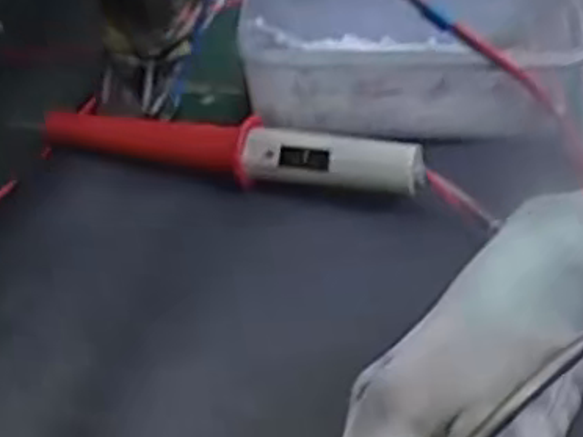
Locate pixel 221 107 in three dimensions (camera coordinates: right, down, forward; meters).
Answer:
(-0.052, -0.083, 0.686)

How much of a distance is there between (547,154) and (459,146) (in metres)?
0.06

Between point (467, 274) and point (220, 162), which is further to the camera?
point (220, 162)

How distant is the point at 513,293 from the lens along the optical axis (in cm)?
28.6

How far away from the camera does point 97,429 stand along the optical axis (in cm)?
43.1

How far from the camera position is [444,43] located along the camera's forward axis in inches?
21.57

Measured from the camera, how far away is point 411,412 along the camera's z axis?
0.910 feet

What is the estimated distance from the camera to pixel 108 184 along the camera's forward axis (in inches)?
23.39

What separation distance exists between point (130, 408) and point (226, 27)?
45.4cm

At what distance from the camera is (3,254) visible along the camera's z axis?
21.98 inches

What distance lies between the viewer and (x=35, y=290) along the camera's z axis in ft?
1.69

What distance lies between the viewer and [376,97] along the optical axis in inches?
23.02

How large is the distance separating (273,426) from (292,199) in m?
0.17

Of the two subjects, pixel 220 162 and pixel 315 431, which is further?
pixel 220 162

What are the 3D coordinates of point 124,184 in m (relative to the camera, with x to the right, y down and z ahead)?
(-0.108, -0.022, 0.593)

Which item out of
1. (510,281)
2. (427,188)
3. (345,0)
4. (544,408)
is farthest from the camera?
(345,0)

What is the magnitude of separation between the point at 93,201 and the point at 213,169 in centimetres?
8.1

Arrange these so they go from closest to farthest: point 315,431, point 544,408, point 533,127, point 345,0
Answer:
point 544,408, point 315,431, point 533,127, point 345,0

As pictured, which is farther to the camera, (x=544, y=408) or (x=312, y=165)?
(x=312, y=165)

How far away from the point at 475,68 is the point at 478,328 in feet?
1.00

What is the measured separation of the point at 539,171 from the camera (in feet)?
1.95

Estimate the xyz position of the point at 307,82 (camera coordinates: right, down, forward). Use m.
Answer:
(0.011, -0.087, 0.587)
